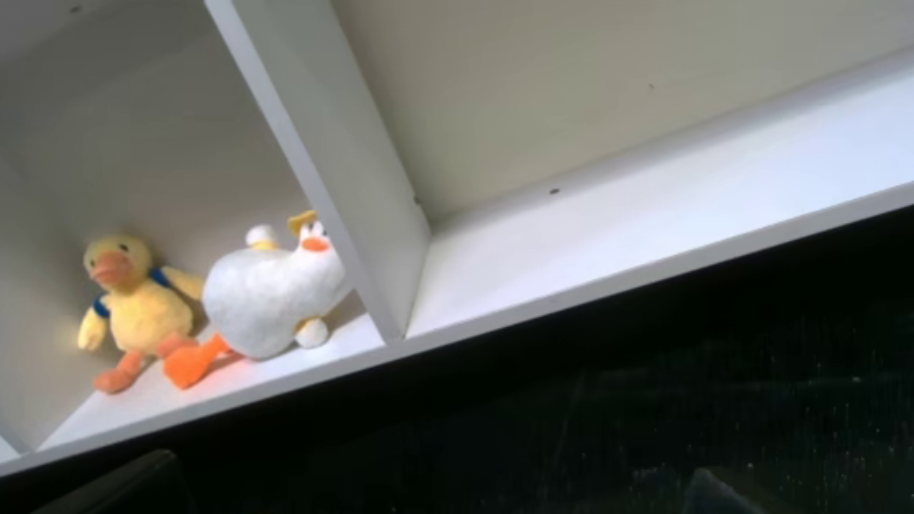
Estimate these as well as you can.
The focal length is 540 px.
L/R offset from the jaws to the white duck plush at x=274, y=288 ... Left: 4.5 inches.
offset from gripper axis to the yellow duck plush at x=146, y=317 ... Left: 10.1 inches and down: 6.1 inches.
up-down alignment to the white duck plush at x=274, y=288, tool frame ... Down: 3.4 inches.
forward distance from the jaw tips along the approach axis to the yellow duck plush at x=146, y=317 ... 12.5 inches.
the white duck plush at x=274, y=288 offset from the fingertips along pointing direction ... 9.4 inches.
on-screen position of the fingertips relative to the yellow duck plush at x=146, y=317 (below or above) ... Below.
